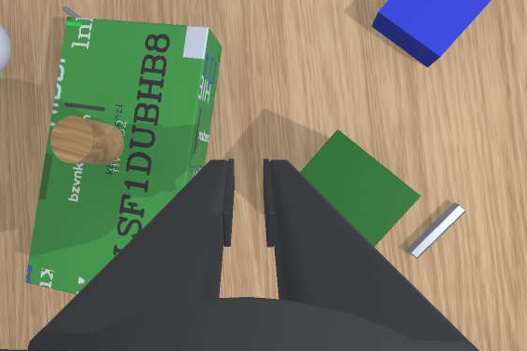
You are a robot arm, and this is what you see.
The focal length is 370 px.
Operator: Find: distance between gripper tips and the driver bit @ [436, 230]. In millimeters, please. Reply in plain English.
Robot: Distance from the claw tips to the driver bit @ [436, 230] is estimated at 111 millimetres.
Operator: the cylinder @ [86, 141] less than 200 millimetres from the end effector fingertips
Robot: Yes.
Operator: Would the gripper still be short of the box @ [155, 128] after advancing 40 millimetres in the direction it points?
Robot: Yes.
Operator: how far ahead of the gripper tips is the block @ [359, 187] along its axis
In millimeters, please. Reply in plain English.
Robot: The gripper's remaining advance to be level with the block @ [359, 187] is 20 millimetres.
Operator: Could you tell me the side and height adjustment to line the gripper up with the block @ [359, 187] (millimeters)? Reply in plain English.
Robot: For the TCP to aim directly at the block @ [359, 187], the required in-plane correction is 47 millimetres to the right and 16 millimetres down.
